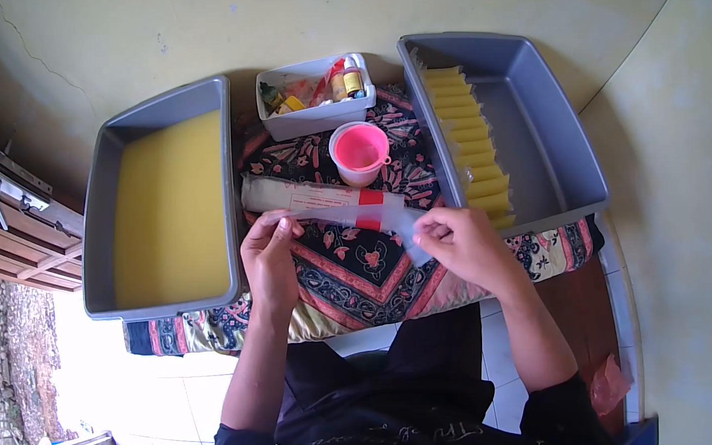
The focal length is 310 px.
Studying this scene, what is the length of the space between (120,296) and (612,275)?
1412 mm

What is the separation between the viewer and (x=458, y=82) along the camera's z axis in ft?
1.782

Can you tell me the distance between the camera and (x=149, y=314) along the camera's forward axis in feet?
1.090

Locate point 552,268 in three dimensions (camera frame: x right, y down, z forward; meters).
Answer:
(0.368, 0.087, 0.486)

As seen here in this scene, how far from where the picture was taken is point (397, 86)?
58.0 centimetres

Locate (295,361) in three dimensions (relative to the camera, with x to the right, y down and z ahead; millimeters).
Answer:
(-120, 277, 561)

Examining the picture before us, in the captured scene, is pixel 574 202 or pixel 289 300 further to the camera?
pixel 574 202

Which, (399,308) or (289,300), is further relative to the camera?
(399,308)

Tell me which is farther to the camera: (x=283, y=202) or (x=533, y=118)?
(x=533, y=118)

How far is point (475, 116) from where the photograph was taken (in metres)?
0.512

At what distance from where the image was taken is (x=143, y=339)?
0.429 m

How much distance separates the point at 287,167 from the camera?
533 mm

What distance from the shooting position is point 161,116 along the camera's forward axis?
0.467 m

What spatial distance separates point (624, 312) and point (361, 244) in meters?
1.064

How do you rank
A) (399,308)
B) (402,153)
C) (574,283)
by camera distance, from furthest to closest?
(574,283), (402,153), (399,308)

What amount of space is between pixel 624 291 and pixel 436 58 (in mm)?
1041

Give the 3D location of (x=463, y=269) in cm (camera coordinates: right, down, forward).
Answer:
(11.2, 4.9, 30.5)

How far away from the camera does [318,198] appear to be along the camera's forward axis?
1.606ft

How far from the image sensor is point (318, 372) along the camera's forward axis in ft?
1.872

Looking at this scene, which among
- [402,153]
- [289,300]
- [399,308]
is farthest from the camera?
[402,153]

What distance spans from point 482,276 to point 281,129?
39.3cm

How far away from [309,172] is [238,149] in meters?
0.149

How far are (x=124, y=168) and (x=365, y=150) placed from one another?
19.08 inches
